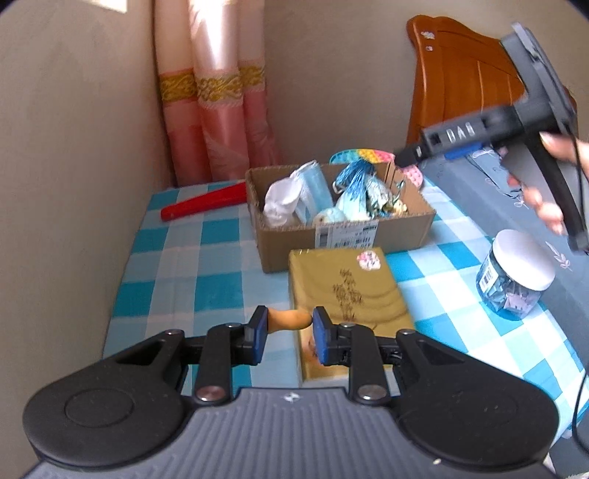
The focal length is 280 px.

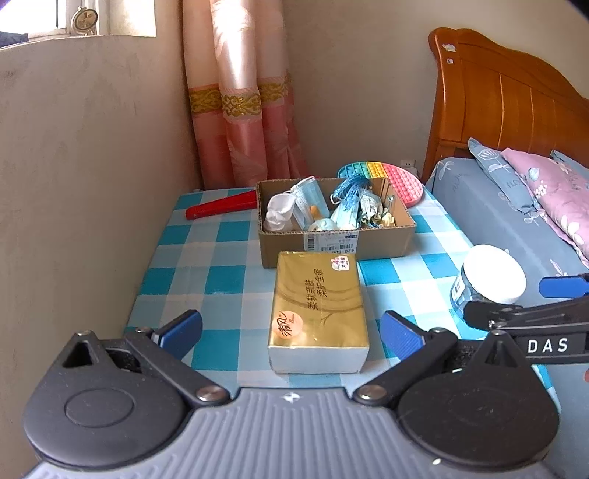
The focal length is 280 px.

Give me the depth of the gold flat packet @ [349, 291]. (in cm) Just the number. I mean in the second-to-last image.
22.4
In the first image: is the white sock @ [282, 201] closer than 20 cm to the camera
No
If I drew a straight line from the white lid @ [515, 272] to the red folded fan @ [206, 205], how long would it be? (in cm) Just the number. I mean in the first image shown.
44.5
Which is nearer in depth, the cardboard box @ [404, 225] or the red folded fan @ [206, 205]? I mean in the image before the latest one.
cardboard box
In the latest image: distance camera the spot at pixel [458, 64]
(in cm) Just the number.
81.5
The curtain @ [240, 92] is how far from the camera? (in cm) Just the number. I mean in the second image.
49.6
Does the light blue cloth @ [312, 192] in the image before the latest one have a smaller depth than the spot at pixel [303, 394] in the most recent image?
No
